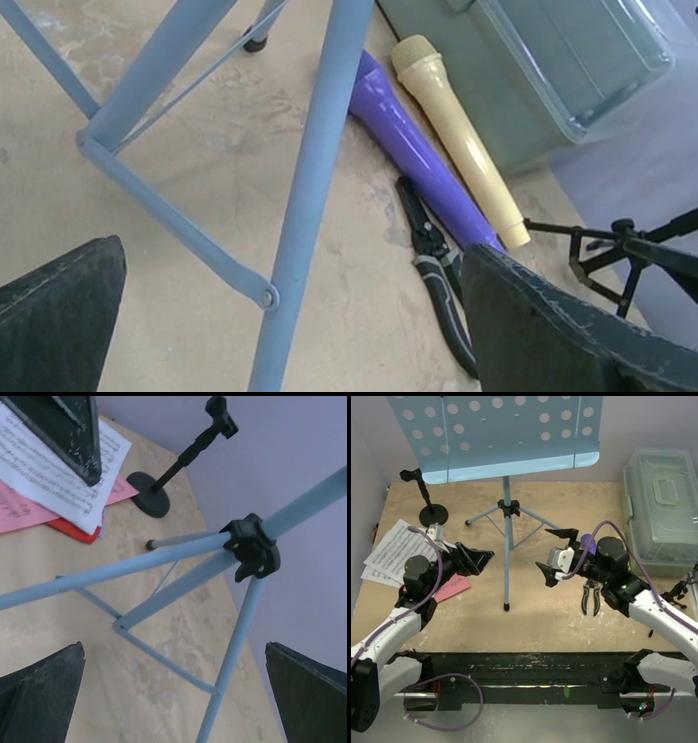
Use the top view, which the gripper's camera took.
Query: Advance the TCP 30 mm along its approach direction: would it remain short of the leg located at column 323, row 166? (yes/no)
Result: yes
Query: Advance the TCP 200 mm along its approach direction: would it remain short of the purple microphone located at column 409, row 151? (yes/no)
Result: yes
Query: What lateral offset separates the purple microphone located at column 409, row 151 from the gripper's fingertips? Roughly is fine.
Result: 8 cm right
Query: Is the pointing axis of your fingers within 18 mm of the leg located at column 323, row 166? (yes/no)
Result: no
